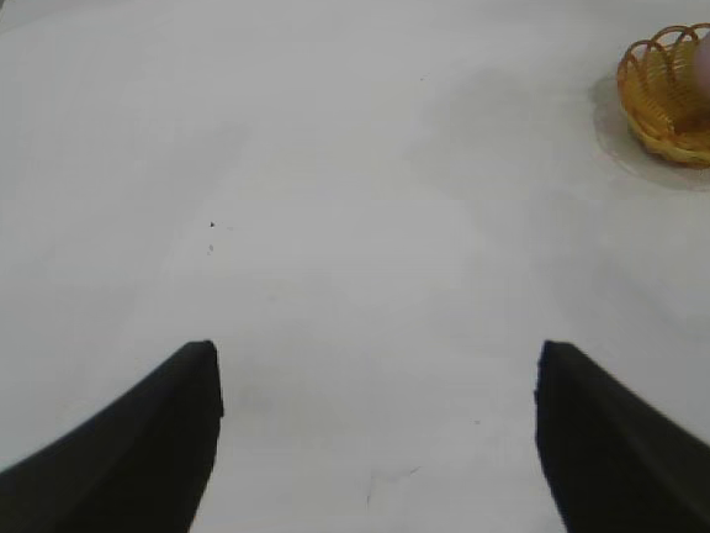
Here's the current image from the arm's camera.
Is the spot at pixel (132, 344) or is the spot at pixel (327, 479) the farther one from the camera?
the spot at pixel (132, 344)

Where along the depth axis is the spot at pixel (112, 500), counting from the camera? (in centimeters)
8.0 cm

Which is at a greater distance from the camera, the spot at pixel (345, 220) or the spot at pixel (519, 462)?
the spot at pixel (345, 220)

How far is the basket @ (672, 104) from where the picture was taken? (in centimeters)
46.2 cm

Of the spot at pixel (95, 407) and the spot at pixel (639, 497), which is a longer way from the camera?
the spot at pixel (95, 407)

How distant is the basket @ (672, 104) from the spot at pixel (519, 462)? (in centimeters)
29.4 cm

